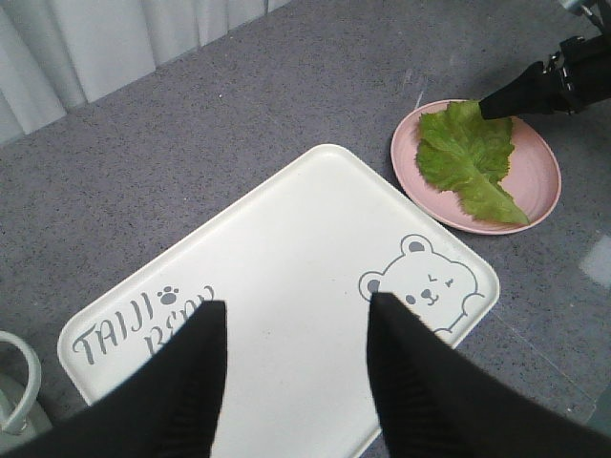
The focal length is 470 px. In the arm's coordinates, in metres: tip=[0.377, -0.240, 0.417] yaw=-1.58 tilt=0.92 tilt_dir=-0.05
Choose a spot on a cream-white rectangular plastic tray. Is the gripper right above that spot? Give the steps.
Cream-white rectangular plastic tray: at (296, 257)
Going straight down, the gripper lands at: (265, 446)
Offset right in the image: about 0.027 m
Offset up in the image: about 0.179 m
Image right, in the arm's axes = (cos(yaw), sin(yaw)) = (cos(-1.58), sin(-1.58)) = (-0.009, -1.000)
Image up, in the arm's axes = (-sin(yaw), cos(yaw)) = (1.000, -0.009)
Move = offset right * image right + offset up * image up = 0.027 * (-0.009, -1.000) + 0.179 * (1.000, -0.009) = (0.179, -0.029) m
New position = tip + move = (0.377, -0.240) + (0.179, -0.029) = (0.556, -0.269) m
Length of the move = sqrt(0.179^2 + (-0.029)^2) = 0.181 m
Lined up (within 0.02 m)? 0.181 >= 0.02, so no
